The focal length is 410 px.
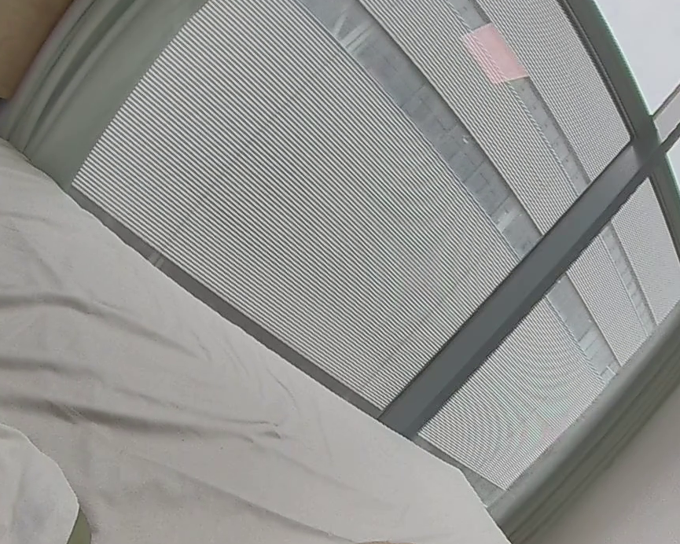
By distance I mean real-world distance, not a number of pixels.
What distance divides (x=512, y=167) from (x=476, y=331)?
61.4cm

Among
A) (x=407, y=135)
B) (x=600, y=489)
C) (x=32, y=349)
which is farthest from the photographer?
(x=600, y=489)

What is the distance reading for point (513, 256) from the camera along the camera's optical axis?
1469 mm

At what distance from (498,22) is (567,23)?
0.32m

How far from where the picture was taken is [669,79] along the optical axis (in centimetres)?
143.5

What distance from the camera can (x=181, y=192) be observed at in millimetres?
1137

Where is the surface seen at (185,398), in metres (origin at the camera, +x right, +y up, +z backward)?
(-0.255, -0.194, -0.623)

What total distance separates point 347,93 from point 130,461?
3.597 feet

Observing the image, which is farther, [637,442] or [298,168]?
[637,442]

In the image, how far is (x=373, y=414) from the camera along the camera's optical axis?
1460mm

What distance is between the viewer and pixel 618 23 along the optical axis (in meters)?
1.30

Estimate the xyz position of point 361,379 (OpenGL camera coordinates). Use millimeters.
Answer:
(72, -381, -1419)

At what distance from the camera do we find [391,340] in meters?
1.42

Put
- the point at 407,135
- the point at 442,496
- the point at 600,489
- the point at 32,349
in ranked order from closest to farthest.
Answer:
the point at 32,349 → the point at 442,496 → the point at 407,135 → the point at 600,489

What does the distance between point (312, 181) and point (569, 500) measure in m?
1.83

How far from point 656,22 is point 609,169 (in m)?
0.74

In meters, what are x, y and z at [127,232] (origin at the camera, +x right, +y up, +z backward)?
(-0.598, 0.127, -1.114)

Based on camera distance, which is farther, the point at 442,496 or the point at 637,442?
the point at 637,442

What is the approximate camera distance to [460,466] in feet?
4.94

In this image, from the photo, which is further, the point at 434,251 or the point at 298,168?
the point at 434,251

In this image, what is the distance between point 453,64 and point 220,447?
4.149 feet

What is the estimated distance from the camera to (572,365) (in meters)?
1.52

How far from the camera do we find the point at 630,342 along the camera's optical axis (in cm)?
157.8
